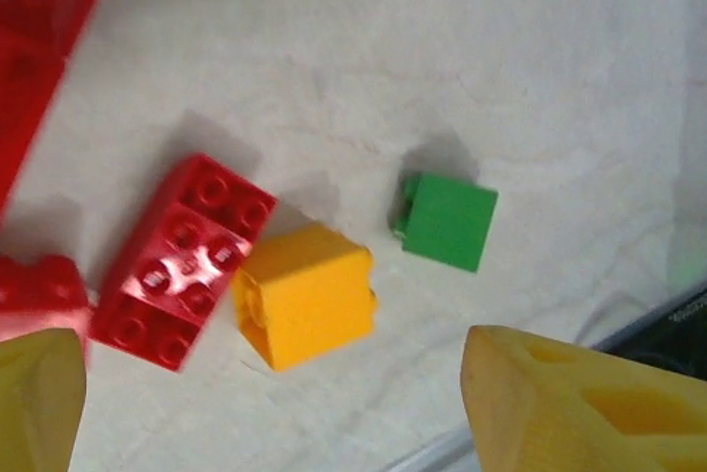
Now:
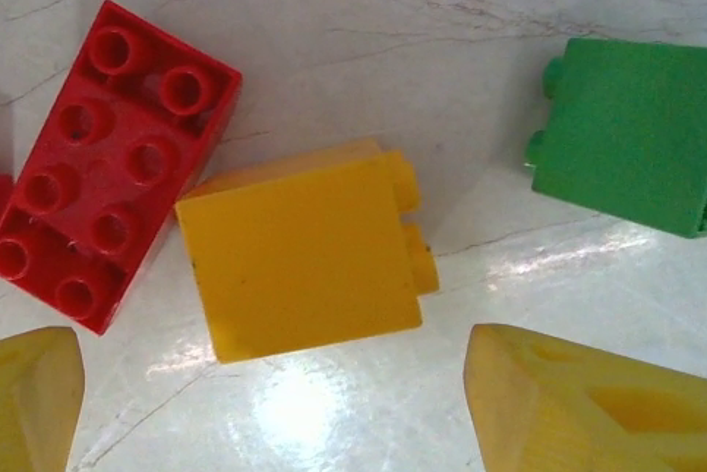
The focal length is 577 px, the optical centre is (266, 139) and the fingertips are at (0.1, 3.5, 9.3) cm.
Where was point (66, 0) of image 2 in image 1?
[131, 135]
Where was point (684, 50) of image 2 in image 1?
[474, 187]
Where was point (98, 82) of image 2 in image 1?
[194, 208]
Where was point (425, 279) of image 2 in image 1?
[375, 306]
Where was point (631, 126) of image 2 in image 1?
[450, 222]
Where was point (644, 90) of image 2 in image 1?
[456, 204]
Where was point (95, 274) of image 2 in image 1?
[185, 334]
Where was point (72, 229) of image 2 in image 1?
[172, 306]
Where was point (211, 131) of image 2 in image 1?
[259, 234]
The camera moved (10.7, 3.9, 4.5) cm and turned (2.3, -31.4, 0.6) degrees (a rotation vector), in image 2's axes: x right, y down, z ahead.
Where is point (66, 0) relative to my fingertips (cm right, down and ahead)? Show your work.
Same point in image 1: (131, 135)
Lens distortion: small
Corrected for the turn = (131, 135) rotated by (-2.3, 31.4, -0.6) degrees = (456, 159)
Disparity in x = 456 - 66 = 390 px
Pixels from centre = 456 - 266 = 190 px
Depth = (focal length × move right - pixels from centre × move ahead) / disparity = (577 × 10.7 - 190 × 4.5) / 390 = (6173.9 - 855) / 390 = 5318.9 / 390 = 13.6 cm
Right of the camera = (x - centre x) × depth / focal length = (66 - 266) × 13.6 / 577 = -4.7 cm
Down from the camera = (y - centre y) × depth / focal length = (0 - 139) × 13.6 / 577 = -3.3 cm
From the fingertips = (right, down, depth) - fingertips = (-4.7, -3.3, 13.6) - (0.1, 3.5, 9.3) = (-4.8, -6.8, 4.3) cm
Would closing now pinch that exact spot? no
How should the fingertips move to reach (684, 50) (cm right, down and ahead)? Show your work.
Same point in image 1: (474, 187)
Lens distortion: small
Corrected for the turn = (474, 187) rotated by (-2.3, 31.4, -0.6) degrees = (989, 236)
Disparity in x = 989 - 684 = 305 px
Pixels from centre = 989 - 266 = 723 px
Depth = (focal length × move right - pixels from centre × move ahead) / disparity = (577 × 10.7 - 723 × 4.5) / 305 = (6173.9 - 3253.5) / 305 = 2920.4 / 305 = 9.6 cm
Right of the camera = (x - centre x) × depth / focal length = (684 - 266) × 9.6 / 577 = 7.0 cm
Down from the camera = (y - centre y) × depth / focal length = (50 - 139) × 9.6 / 577 = -1.5 cm
From the fingertips = (right, down, depth) - fingertips = (7.0, -1.5, 9.6) - (0.1, 3.5, 9.3) = (6.9, -5.0, 0.3) cm
Would closing now pinch that exact spot? no
